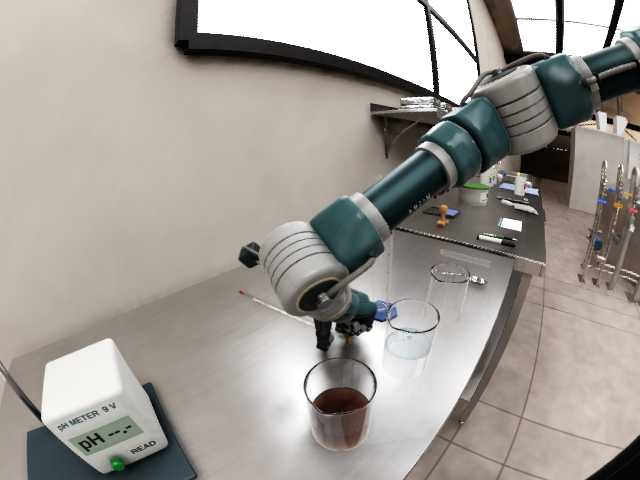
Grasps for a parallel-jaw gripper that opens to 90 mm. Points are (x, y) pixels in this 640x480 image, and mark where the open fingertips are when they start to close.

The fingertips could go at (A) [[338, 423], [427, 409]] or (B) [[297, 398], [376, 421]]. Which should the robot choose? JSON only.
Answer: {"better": "B", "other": "finger_hits_object"}

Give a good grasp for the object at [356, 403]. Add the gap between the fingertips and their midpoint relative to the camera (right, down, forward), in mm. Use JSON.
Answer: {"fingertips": [[302, 422], [379, 420]], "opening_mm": 90, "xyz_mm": [24, 212, 253]}

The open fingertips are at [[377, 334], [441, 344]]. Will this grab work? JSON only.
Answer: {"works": true}

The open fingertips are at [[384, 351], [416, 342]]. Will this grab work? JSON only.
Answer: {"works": false, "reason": "slips"}

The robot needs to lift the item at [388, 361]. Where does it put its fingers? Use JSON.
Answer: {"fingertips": [[378, 336], [436, 349]]}

